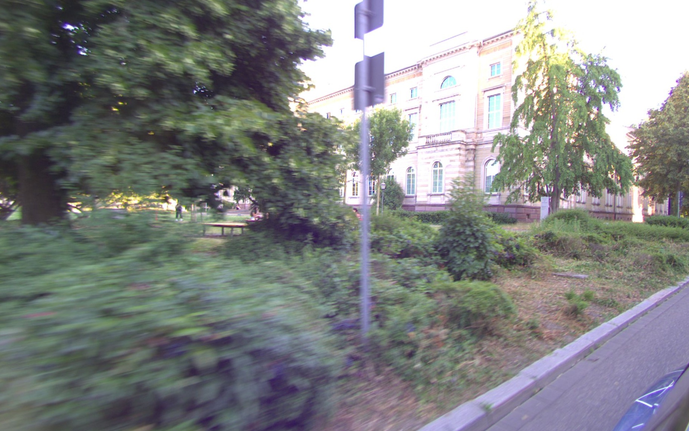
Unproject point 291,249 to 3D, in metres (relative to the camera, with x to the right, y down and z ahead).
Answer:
(-0.87, 0.53, 6.16)

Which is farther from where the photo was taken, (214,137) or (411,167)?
(411,167)

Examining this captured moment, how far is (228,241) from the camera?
5919mm

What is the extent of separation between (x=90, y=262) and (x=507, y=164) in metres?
30.3

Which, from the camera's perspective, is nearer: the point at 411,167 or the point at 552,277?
the point at 552,277

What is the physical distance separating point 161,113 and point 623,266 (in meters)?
9.90

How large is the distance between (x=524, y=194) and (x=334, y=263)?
97.7 ft

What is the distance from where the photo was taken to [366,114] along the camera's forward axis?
312cm

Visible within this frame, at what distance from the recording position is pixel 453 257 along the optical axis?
6.90m

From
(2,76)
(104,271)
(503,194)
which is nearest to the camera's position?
(104,271)

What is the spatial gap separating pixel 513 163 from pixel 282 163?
90.1ft

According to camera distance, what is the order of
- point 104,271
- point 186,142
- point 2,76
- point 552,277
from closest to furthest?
point 104,271 < point 2,76 < point 186,142 < point 552,277

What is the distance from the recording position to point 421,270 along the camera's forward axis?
7.03 metres

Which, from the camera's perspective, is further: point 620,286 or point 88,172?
point 620,286

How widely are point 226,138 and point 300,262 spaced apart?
197 cm

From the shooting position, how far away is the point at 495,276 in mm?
7019

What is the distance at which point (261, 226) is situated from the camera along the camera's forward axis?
21.5ft

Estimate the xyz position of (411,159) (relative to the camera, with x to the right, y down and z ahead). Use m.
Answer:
(7.98, -6.39, 44.62)

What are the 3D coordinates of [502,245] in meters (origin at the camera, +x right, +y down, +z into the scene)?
(3.44, 0.63, 8.14)

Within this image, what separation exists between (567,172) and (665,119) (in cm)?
1302

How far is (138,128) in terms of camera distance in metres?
4.54

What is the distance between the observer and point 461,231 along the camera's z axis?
6733 millimetres

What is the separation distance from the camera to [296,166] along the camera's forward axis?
243 inches
